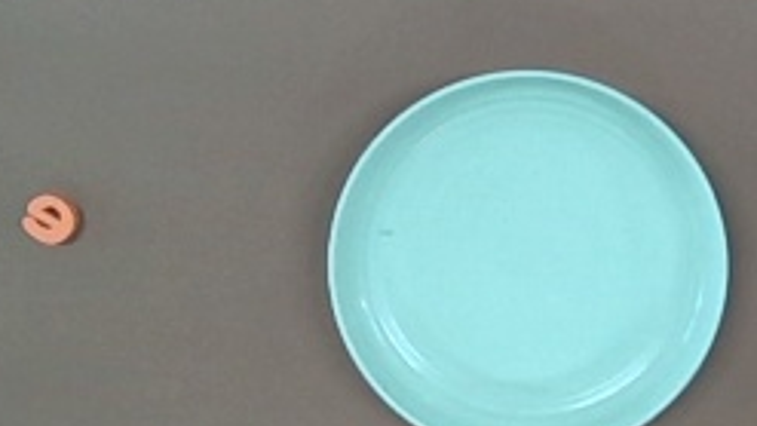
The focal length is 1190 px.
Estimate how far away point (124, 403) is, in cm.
64.1
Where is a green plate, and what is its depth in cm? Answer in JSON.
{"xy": [528, 265], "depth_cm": 61.1}
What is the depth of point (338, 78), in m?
0.60
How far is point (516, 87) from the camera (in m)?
0.58
